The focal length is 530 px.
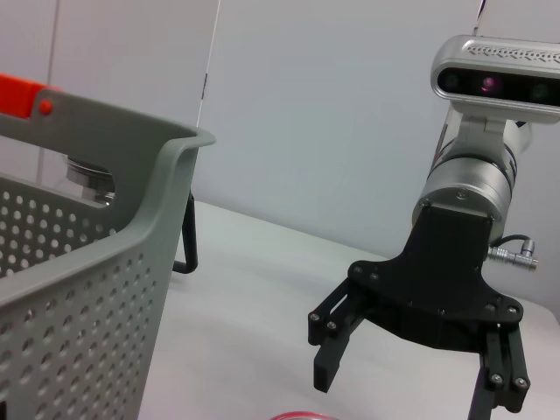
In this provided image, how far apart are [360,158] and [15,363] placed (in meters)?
0.701

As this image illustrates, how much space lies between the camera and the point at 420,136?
79.1cm

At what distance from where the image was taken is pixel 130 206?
1.051 feet

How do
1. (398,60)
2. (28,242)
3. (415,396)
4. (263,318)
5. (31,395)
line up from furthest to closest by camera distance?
(398,60) > (263,318) > (415,396) > (28,242) > (31,395)

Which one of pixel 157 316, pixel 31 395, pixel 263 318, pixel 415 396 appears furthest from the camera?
pixel 263 318

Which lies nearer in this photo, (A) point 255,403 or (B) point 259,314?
(A) point 255,403

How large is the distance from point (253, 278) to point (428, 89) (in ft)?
1.281

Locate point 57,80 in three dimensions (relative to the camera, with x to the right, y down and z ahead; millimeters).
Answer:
(-221, -135, 549)

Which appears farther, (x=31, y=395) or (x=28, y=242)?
(x=28, y=242)

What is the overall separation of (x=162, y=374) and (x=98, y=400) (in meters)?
0.164

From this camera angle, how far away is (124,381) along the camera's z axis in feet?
0.864

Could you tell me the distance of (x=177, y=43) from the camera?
880 millimetres

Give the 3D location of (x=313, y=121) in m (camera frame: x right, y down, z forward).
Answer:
(0.062, -0.145, 0.837)

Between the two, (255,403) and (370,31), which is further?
(370,31)

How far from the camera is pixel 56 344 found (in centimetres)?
19.1

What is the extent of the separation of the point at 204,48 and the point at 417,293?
2.212ft

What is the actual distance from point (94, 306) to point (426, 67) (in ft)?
2.230

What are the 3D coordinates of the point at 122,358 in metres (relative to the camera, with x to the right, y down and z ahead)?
(-0.072, 0.069, 0.255)

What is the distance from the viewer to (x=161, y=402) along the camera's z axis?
367 mm

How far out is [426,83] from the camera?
2.547 feet

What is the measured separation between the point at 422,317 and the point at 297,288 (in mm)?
324

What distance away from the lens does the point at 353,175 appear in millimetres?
832

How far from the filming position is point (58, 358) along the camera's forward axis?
194mm
